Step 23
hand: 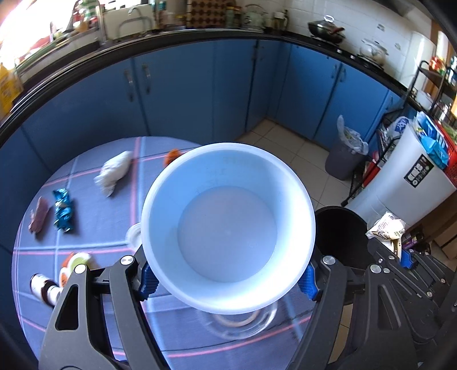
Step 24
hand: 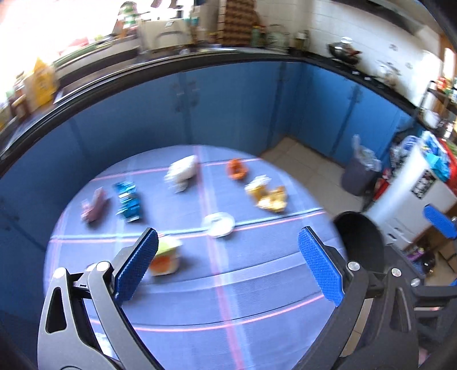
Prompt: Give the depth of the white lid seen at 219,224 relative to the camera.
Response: 28.1 cm

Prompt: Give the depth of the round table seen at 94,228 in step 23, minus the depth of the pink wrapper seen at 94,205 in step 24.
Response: -5.6 cm

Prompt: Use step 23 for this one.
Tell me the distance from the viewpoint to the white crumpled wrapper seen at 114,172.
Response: 24.0 cm

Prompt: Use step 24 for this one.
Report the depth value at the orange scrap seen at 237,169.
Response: 36.0 cm

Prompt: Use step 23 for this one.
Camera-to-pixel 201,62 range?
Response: 57.3 cm

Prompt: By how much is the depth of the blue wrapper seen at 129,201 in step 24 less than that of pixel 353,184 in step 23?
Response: 65.7 cm

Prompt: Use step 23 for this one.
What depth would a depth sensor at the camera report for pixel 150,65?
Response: 42.0 cm

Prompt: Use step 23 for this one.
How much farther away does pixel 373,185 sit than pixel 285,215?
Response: 51.3 cm

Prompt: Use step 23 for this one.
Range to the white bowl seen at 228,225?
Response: 11.0 cm

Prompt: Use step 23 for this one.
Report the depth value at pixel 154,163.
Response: 28.6 cm

